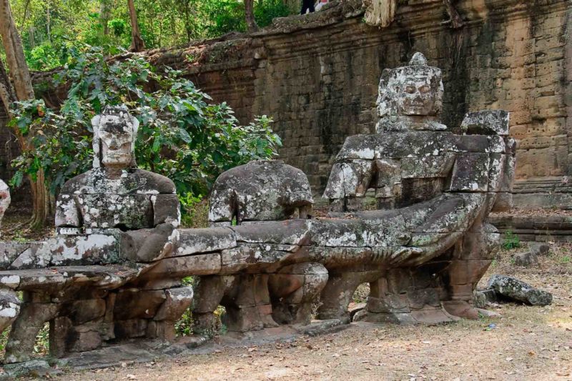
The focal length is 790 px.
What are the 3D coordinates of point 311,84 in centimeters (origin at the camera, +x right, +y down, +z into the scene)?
(64, -269, 2002)

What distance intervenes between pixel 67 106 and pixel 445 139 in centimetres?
430

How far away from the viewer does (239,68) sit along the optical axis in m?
21.1

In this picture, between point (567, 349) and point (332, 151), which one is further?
point (332, 151)

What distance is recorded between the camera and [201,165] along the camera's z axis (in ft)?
30.3

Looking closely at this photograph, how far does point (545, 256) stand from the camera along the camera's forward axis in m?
12.4

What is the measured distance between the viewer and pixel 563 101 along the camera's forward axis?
594 inches

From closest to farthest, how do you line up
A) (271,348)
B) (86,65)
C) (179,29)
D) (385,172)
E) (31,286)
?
(31,286), (271,348), (385,172), (86,65), (179,29)

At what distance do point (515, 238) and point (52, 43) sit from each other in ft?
64.1

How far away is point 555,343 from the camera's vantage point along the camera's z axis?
6.46 m

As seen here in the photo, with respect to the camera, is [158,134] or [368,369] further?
[158,134]

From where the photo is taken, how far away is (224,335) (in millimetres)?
6457

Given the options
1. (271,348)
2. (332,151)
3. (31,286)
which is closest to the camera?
(31,286)

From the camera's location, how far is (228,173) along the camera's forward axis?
6832mm

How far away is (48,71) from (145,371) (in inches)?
763

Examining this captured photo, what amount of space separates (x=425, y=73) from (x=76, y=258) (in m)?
3.89

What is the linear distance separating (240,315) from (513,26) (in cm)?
1142

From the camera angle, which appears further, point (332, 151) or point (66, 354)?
point (332, 151)

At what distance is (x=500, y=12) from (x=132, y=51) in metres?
11.4

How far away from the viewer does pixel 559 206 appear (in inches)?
570

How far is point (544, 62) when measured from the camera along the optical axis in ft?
50.5

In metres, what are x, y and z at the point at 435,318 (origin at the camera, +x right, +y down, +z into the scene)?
(1.42, 1.21, 7.49)

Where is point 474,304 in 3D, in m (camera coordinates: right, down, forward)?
(1.93, 1.16, 8.06)
